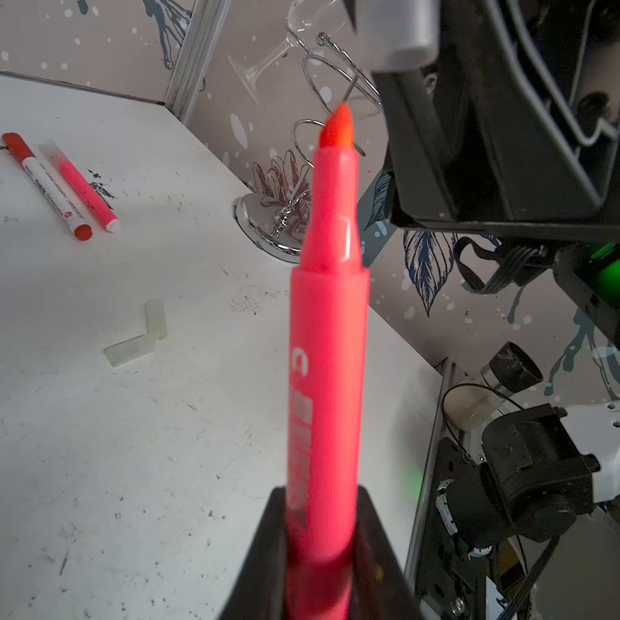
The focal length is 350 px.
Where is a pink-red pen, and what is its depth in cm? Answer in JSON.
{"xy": [326, 349], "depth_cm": 6.0}
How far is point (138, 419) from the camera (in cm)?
26.7
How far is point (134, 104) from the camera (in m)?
0.609
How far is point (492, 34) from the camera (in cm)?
6.6
